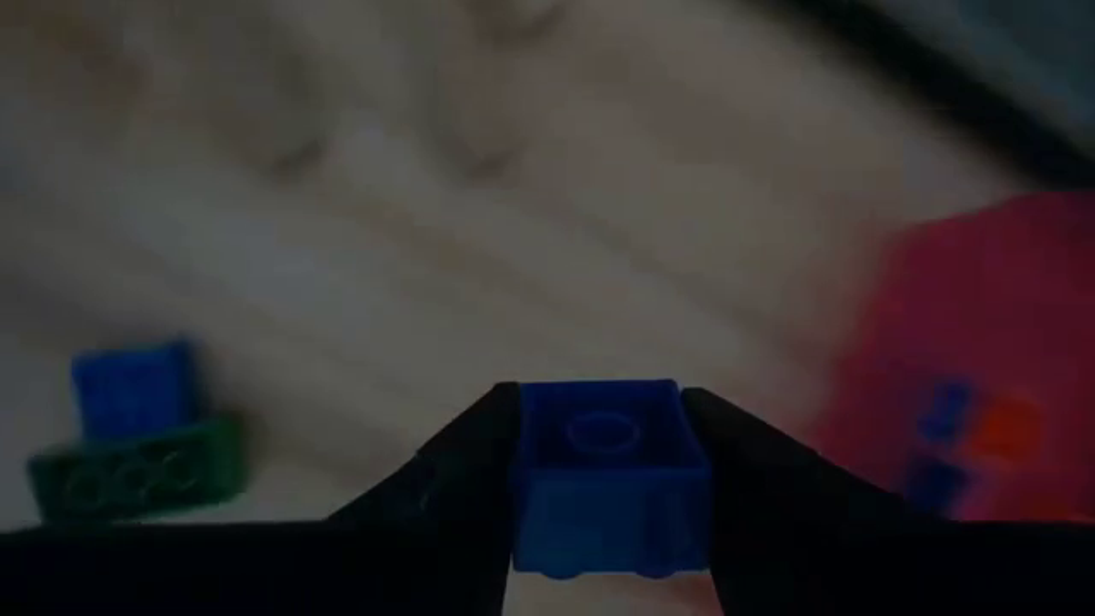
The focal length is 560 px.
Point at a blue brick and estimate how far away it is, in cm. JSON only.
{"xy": [609, 473], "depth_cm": 8.3}
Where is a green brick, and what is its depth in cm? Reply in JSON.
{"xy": [173, 471], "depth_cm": 20.8}
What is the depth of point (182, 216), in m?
0.219
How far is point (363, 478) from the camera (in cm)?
24.0
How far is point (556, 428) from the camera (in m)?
0.095
